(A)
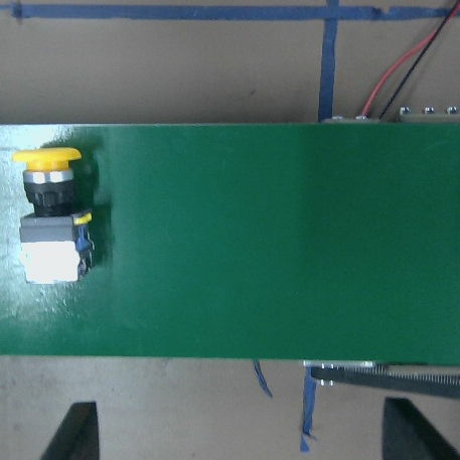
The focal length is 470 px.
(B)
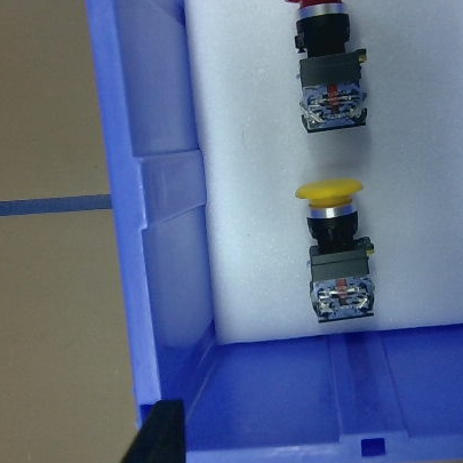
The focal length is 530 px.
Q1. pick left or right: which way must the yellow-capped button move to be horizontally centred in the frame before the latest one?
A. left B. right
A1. B

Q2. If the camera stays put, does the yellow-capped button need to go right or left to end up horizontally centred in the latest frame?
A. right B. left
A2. B

